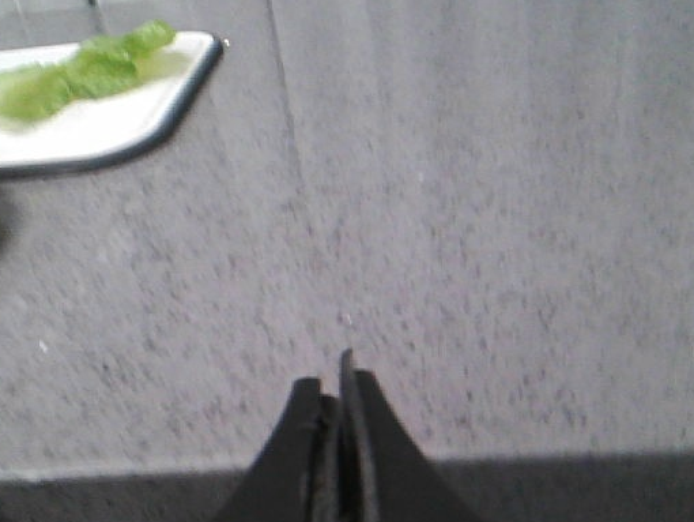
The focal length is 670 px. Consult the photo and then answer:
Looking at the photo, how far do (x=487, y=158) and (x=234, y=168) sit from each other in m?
0.13

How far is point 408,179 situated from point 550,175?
65 mm

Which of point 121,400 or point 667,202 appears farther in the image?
point 667,202

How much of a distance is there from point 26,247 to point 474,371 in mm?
218

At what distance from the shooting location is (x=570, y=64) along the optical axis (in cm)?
42.6

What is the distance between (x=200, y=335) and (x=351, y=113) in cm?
20.3

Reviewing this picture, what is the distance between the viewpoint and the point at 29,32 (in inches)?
26.32

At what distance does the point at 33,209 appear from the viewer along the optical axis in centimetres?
34.3

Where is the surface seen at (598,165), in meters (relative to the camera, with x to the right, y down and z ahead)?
(0.117, -0.044, 0.317)

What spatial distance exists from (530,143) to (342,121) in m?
0.11

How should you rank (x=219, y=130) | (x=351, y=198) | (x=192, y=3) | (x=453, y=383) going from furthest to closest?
(x=192, y=3) > (x=219, y=130) > (x=351, y=198) > (x=453, y=383)

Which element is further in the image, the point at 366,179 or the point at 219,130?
the point at 219,130

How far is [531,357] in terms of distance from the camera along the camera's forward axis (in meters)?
0.22

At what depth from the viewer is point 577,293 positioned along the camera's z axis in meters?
0.24

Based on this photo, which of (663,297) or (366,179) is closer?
(663,297)

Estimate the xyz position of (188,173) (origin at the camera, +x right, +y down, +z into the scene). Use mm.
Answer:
(-86, -47, 358)

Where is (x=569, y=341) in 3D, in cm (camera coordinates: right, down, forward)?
(7.3, 2.6, 22.5)

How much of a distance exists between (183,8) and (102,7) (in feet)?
0.37

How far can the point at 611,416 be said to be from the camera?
198 millimetres

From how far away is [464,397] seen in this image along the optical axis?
21.0 cm

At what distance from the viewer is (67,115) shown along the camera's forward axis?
0.43 meters

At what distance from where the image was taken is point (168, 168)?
0.37 meters

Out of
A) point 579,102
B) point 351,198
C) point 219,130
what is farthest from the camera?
point 219,130
